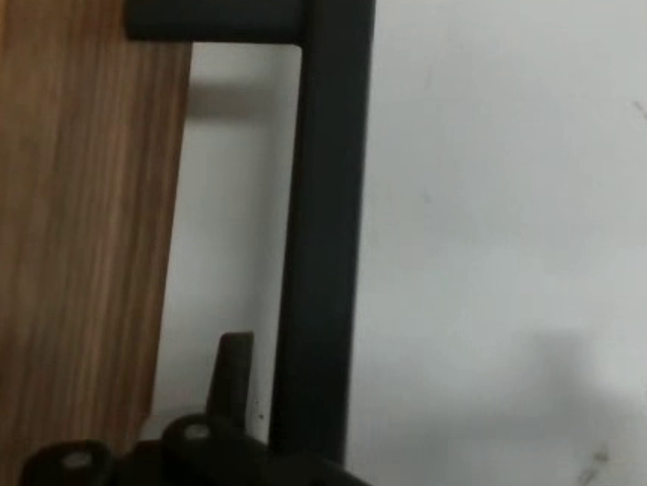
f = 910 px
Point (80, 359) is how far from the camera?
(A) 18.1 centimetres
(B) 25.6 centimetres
(A) 18.1 centimetres
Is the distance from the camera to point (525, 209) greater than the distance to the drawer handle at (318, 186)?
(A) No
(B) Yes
(B) Yes
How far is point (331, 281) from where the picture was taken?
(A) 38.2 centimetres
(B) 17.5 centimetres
(B) 17.5 centimetres
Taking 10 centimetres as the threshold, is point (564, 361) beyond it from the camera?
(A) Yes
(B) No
(A) Yes
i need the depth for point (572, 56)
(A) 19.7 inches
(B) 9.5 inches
(B) 9.5 inches
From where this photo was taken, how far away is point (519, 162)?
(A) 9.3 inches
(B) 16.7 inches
(A) 9.3 inches
